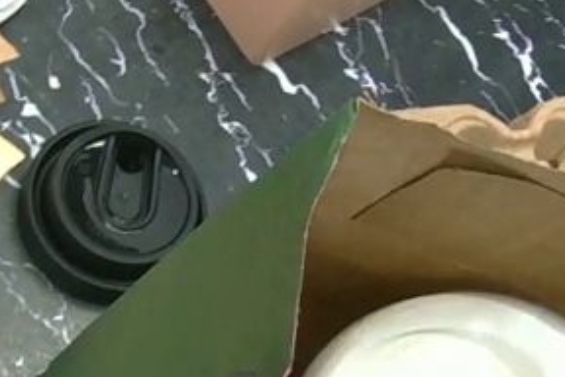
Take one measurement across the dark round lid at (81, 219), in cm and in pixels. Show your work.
Real span ≈ 8.5 cm
Edges: (34, 262), (167, 143)
Apparent span = √((167 - 34)² + (262 - 143)²) = 178 px
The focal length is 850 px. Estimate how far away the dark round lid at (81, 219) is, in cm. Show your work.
Depth = focal length × real span / apparent span = 850 × 8.5 / 178 = 40.6 cm
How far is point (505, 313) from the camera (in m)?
0.224
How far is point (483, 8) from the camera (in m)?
0.584
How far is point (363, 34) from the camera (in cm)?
52.9
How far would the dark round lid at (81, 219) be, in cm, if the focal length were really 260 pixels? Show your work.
Depth = focal length × real span / apparent span = 260 × 8.5 / 178 = 12.4 cm
